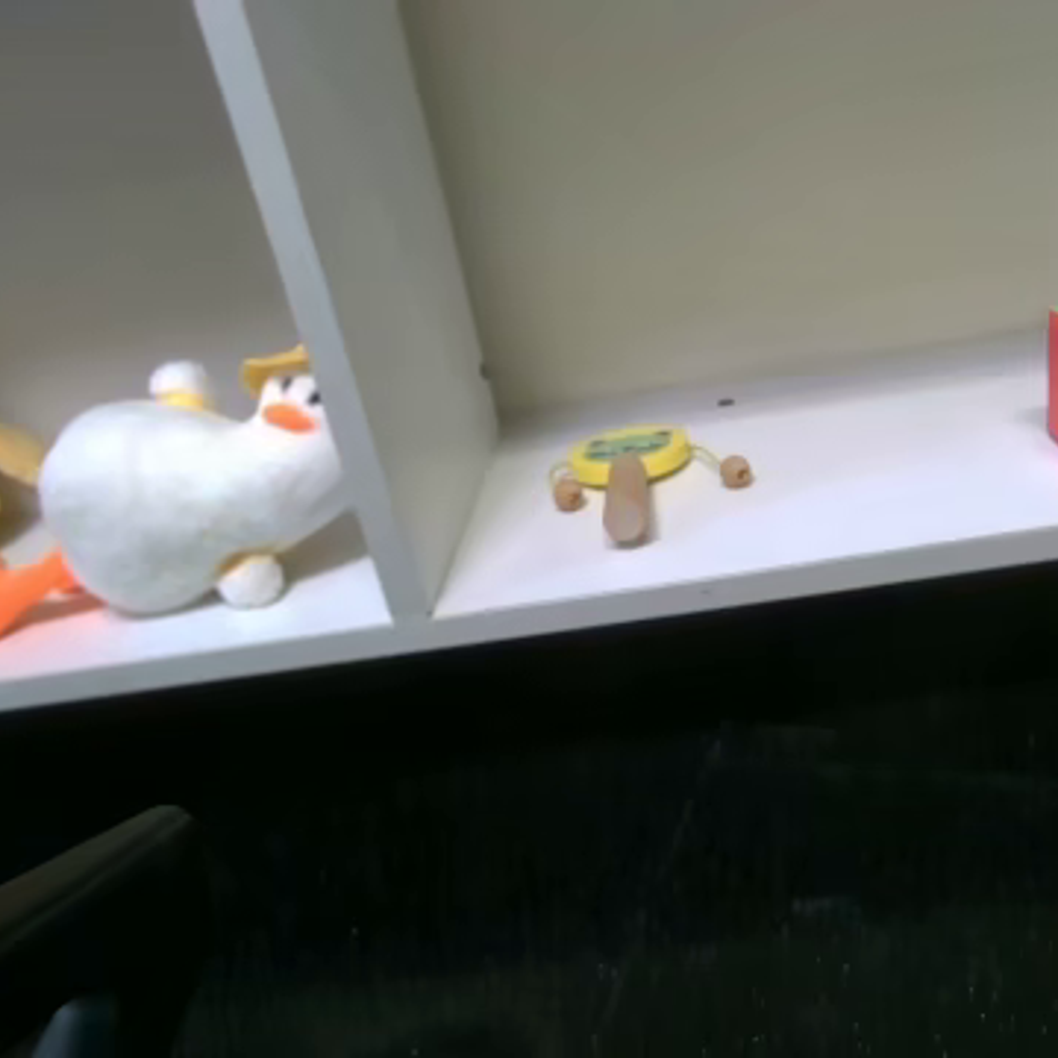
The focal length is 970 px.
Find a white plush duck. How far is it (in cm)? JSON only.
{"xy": [186, 495], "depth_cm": 32.2}
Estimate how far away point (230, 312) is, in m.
0.437
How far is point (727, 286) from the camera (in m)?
0.462
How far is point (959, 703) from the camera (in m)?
0.371
